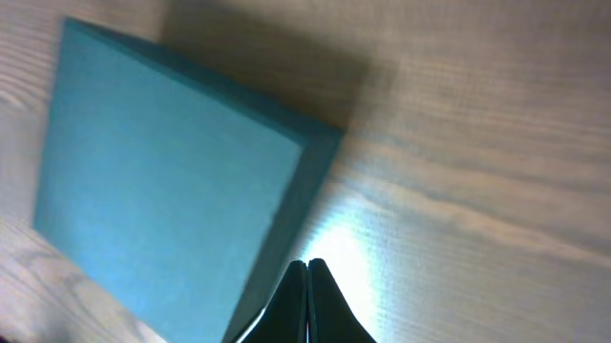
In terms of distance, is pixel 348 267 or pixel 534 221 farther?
pixel 348 267

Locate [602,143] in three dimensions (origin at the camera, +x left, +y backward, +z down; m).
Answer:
(-0.173, -0.177, -0.016)

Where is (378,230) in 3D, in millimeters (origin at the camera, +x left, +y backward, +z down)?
(-57, -235, 45)

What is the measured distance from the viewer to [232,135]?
17.0cm

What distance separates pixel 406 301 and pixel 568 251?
0.109 metres

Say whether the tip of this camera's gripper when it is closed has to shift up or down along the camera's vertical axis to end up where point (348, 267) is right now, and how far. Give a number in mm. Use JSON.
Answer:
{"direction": "down", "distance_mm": 43}

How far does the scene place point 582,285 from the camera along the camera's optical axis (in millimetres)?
191

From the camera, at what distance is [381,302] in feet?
0.798

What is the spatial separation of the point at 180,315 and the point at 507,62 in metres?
0.266

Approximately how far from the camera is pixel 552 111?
18.3cm

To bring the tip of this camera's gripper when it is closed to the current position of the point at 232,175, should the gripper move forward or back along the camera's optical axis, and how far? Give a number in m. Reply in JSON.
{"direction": "forward", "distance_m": 0.079}

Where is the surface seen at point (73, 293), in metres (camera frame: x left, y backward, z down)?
(0.299, -0.400, 0.162)

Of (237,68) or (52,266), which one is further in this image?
(52,266)

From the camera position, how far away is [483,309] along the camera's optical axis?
0.706ft

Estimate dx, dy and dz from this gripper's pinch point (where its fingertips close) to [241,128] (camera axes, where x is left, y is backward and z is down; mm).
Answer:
(33, -73, -58)

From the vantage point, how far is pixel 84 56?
21.2 centimetres

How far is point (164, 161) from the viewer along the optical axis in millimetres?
191

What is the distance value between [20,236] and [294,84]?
45.6 cm

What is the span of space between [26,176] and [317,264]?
0.478m

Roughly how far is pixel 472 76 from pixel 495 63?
0.015 m

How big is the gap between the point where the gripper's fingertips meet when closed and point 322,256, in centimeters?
16.6

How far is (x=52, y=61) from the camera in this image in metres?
0.343

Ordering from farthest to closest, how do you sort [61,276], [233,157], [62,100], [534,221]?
1. [61,276]
2. [62,100]
3. [534,221]
4. [233,157]

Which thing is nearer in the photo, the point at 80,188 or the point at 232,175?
the point at 232,175

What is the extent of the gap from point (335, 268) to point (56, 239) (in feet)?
0.757

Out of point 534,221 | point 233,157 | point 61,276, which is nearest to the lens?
point 233,157

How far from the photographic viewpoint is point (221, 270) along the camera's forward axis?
0.189 m
